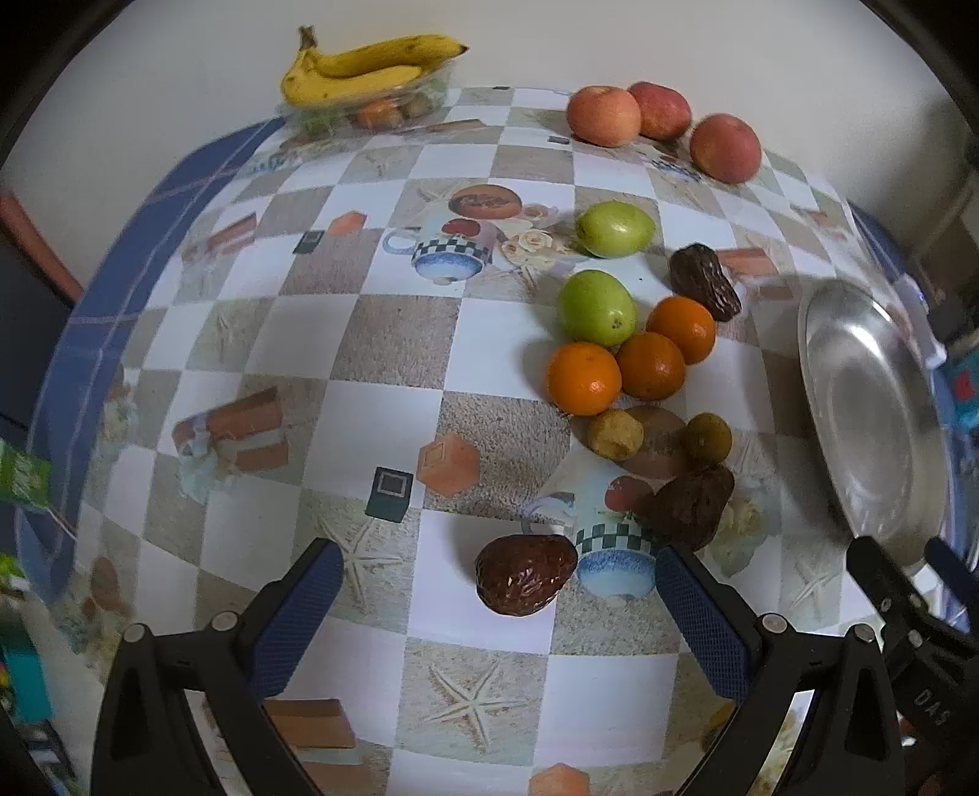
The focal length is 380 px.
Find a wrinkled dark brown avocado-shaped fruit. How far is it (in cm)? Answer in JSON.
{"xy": [521, 570], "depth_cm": 13.2}
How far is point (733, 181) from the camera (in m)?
0.25
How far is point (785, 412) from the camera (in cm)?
18.7
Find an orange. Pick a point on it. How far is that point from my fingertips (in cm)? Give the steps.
Where the fingertips would meet: at (495, 529), depth ≈ 13.1 cm
Orange: at (582, 371), depth ≈ 16.2 cm
Ahead = object depth - fingertip depth = 16.2 - 13.1 = 3.1 cm
Right of the fingertips ≈ 3.9 cm
Down from the fingertips ≈ -6.1 cm
Total distance = √(ahead² + right² + down²) = √(3.1² + 3.9² + (-6.1)²) = 7.9 cm
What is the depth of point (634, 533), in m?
0.17
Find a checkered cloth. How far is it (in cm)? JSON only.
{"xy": [379, 357], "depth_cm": 19.7}
